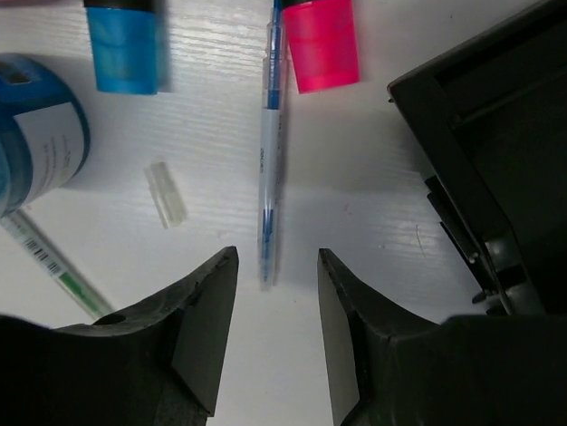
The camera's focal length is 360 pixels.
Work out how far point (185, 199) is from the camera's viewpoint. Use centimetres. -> The camera is 18.6 cm from point (185, 199).
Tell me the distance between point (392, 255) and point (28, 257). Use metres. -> About 0.211 m, straight-line.
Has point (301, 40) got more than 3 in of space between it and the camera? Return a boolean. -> true
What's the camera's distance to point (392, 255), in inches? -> It's 7.5 in away.
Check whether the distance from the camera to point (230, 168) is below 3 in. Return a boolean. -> false
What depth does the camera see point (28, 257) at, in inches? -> Roughly 8.3 in.
